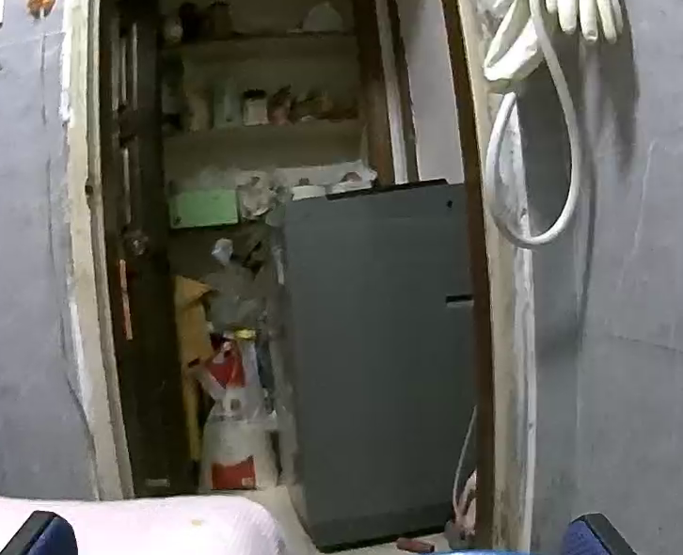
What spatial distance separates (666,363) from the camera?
28.37 inches

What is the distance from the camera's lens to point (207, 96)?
85.23 inches

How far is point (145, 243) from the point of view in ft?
5.526

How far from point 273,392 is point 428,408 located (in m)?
0.673

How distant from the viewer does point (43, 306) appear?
2.818ft

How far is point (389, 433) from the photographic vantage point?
1.324m

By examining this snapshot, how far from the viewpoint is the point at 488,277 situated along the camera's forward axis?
3.338 feet

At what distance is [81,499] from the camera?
2.831ft

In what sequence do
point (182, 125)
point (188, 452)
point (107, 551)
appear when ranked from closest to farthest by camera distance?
point (107, 551) → point (188, 452) → point (182, 125)

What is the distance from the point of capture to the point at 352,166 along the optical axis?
2245 millimetres

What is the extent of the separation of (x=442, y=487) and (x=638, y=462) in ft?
2.140

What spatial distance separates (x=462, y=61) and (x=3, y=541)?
104.3 centimetres

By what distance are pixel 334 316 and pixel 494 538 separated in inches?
23.30

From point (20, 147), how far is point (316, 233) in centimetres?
66.2

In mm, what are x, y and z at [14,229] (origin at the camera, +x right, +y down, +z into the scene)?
(-537, -94, 849)

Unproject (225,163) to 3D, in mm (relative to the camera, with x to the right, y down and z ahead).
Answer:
(-440, -445, 2171)

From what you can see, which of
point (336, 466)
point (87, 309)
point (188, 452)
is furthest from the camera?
point (188, 452)

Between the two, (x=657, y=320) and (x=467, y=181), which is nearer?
(x=657, y=320)

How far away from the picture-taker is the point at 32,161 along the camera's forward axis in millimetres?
856

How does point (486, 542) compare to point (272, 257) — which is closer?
point (486, 542)

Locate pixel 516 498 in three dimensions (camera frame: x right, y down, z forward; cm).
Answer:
(33.0, 40.1, 98.5)

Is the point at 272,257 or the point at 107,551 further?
the point at 272,257

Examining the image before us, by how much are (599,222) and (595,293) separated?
0.120 metres
